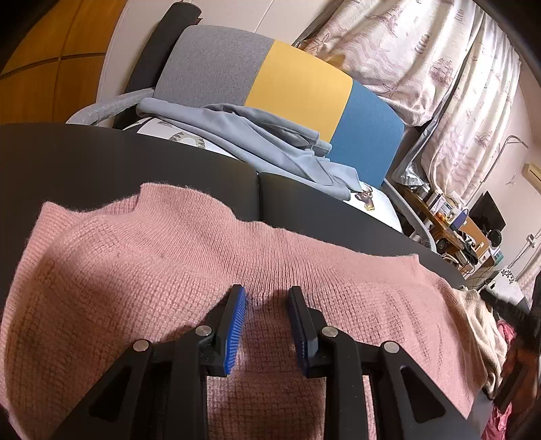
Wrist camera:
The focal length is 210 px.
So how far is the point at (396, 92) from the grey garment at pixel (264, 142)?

Around 860 mm, point to point.

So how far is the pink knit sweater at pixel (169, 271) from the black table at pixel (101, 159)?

Around 208 mm, point to point.

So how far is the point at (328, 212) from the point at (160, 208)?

Around 246 mm, point to point.

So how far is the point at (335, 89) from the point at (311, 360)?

Around 926 mm, point to point.

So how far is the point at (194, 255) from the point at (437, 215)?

Around 1517 mm, point to point.

